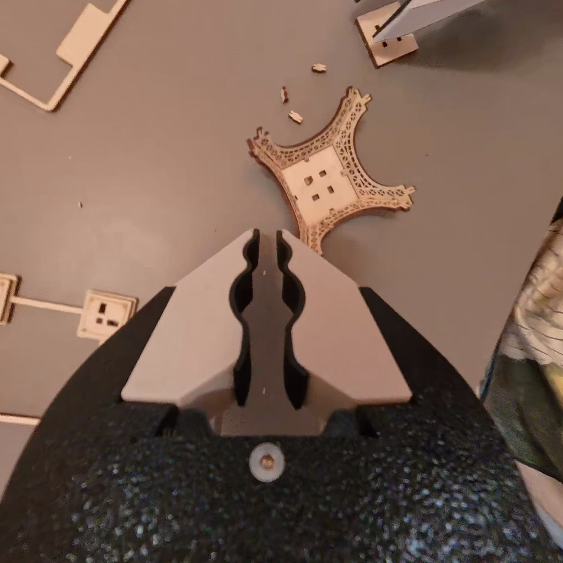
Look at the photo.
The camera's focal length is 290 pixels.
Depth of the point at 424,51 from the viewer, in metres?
0.186 metres
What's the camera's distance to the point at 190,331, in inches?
3.2 inches
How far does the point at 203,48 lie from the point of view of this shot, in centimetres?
15.7 centimetres
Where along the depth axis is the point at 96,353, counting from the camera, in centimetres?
7.3 centimetres
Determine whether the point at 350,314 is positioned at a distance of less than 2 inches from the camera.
no
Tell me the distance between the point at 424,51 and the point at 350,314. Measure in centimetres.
20.3 centimetres
